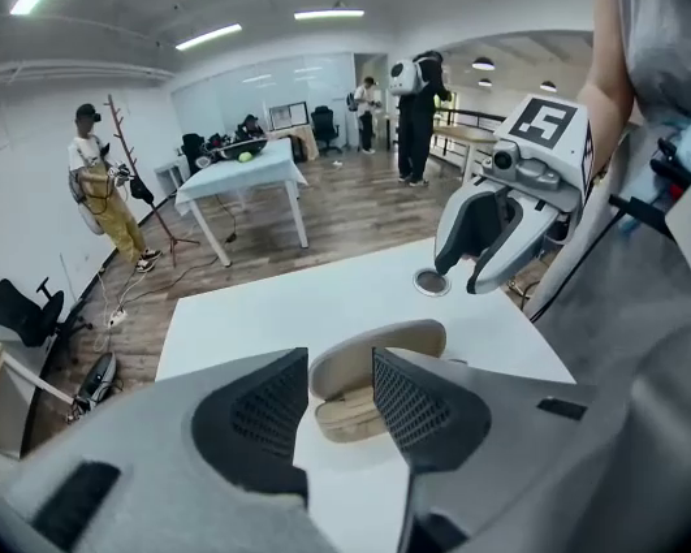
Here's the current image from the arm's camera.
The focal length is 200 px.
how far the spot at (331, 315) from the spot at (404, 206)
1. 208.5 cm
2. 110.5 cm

1. 208.5 cm

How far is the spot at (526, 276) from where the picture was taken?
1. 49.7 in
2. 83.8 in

1. 49.7 in

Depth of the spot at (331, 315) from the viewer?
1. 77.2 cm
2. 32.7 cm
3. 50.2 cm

2. 32.7 cm

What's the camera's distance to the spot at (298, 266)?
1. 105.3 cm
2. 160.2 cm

2. 160.2 cm

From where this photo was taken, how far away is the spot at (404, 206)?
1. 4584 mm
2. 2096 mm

2. 2096 mm

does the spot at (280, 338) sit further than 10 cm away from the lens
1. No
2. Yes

2. Yes

